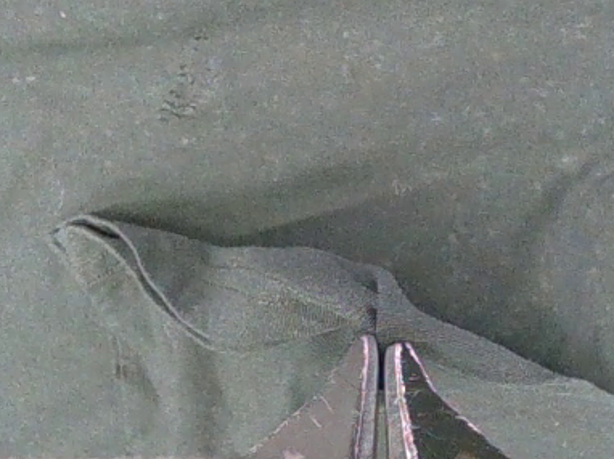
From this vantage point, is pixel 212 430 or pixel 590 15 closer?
pixel 590 15

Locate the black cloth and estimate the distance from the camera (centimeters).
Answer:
[232, 292], 24.2 centimeters

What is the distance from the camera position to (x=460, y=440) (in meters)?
0.081

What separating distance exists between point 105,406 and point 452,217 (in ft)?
0.528

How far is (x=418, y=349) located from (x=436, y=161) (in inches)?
2.74

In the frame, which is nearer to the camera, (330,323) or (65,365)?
(330,323)

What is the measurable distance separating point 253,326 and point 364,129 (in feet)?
0.277

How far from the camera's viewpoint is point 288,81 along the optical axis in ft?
0.758

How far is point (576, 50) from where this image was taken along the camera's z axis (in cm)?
21.4

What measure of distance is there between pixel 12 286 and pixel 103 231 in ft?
0.159

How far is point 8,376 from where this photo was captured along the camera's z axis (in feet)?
0.885

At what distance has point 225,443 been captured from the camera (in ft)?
0.850

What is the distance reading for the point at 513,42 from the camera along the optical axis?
0.217m

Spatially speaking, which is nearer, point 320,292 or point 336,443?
point 336,443

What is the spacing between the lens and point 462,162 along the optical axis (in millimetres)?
227

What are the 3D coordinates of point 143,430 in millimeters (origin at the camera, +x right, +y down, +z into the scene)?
(-67, 83, 265)

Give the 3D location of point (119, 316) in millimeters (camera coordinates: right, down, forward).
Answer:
(-72, 34, 253)

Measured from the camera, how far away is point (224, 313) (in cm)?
24.2
